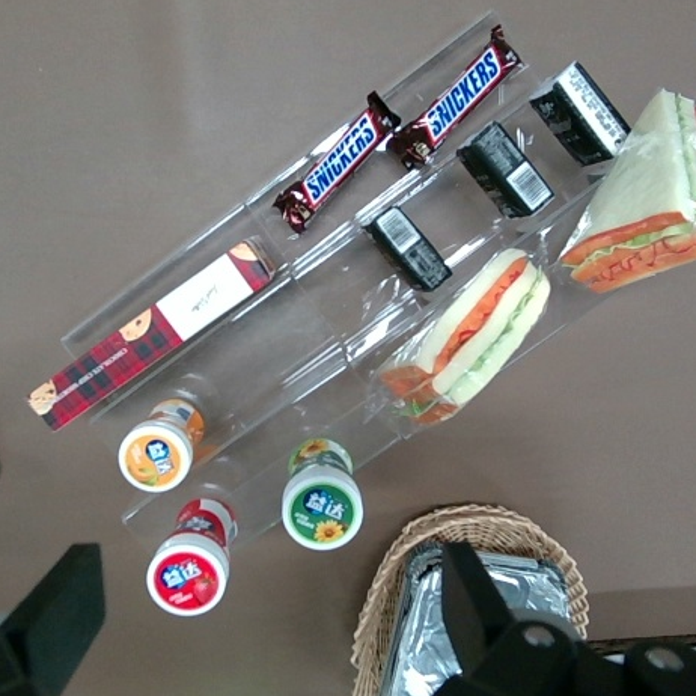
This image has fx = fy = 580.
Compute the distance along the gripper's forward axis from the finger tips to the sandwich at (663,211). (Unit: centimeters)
20.1 centimeters.
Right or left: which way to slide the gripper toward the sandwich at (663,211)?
Right.
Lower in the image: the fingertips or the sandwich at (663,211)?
The fingertips.
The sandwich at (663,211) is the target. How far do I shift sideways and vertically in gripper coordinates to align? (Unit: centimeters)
Right 21.5 centimeters / up 11.0 centimeters.
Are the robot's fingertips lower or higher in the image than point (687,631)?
Higher.
